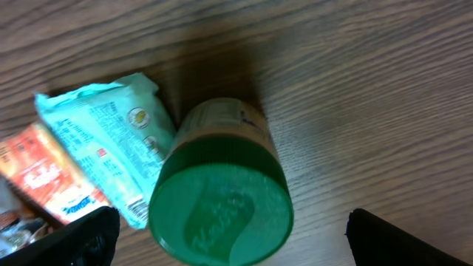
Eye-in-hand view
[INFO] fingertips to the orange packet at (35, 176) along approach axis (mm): 63
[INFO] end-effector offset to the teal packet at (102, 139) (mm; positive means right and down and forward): [-84, -4, +63]
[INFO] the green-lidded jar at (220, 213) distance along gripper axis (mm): 9
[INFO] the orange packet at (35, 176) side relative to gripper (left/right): left
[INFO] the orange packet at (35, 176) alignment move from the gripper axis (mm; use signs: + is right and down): [-137, +25]
